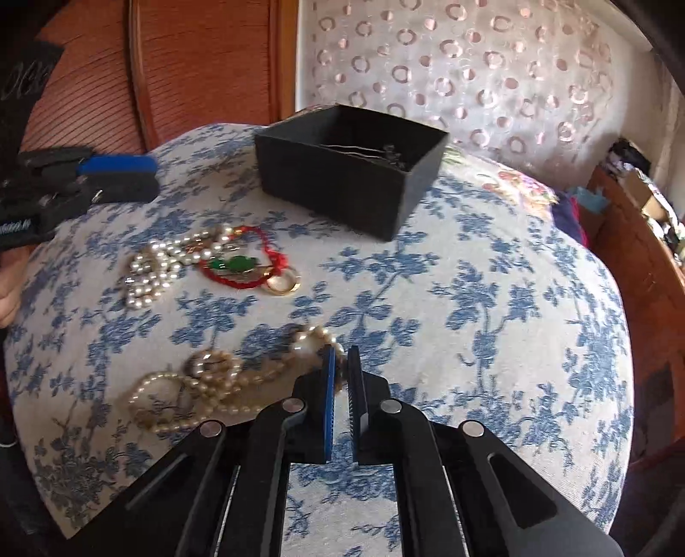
- Determine the additional camera distance of the black open box seen at (351, 167) over the spot at (361, 411). I need it in mm. Number only.
= 76
- How far away does the blue-flowered cushion seen at (492, 309) sit from the point where this was shot in mm? Number only.
= 154
- So how far away from us is the spot at (483, 417) in this picture in mm? Number only.
= 111
- What depth does the camera see the spot at (494, 95) at in mm? Number only.
= 1218
- How far is the black open box seen at (351, 167) away from the blue-flowered cushion seen at (492, 309) in mm? Number only.
= 129
- Give the depth of the spot at (306, 345) relative to the camera. I need it in mm. Number only.
= 134
